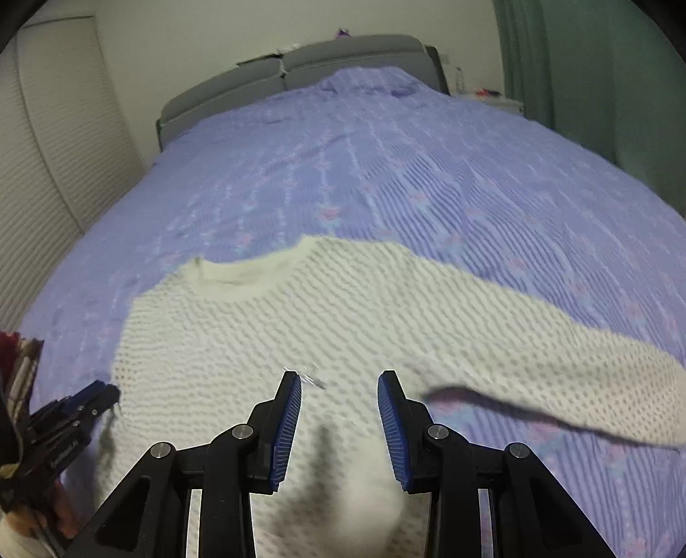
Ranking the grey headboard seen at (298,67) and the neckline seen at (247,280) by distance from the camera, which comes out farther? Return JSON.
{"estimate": "grey headboard"}
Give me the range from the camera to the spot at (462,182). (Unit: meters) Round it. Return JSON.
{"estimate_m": 0.31}
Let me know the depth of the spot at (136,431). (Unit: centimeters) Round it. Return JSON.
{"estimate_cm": 15}
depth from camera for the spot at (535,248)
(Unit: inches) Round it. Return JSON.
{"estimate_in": 8}
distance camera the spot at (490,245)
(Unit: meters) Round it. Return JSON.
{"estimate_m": 0.23}
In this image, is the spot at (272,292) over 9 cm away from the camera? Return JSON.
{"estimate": true}
